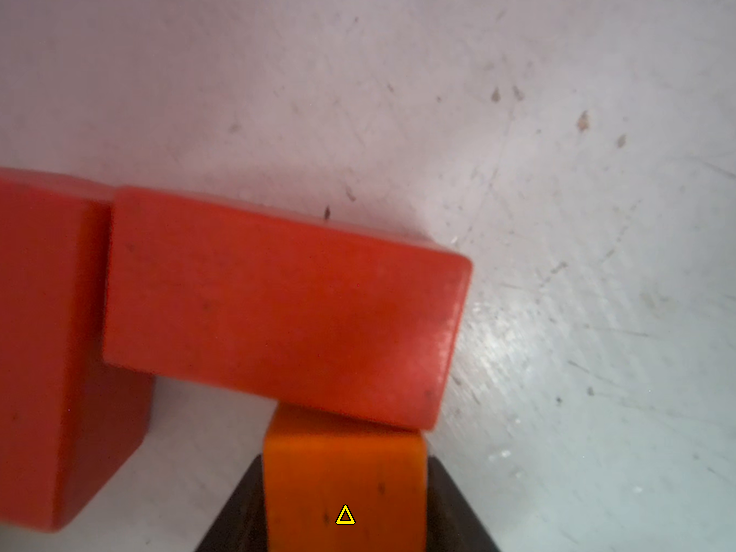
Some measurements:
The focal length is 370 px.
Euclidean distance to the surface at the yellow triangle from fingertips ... 31 mm
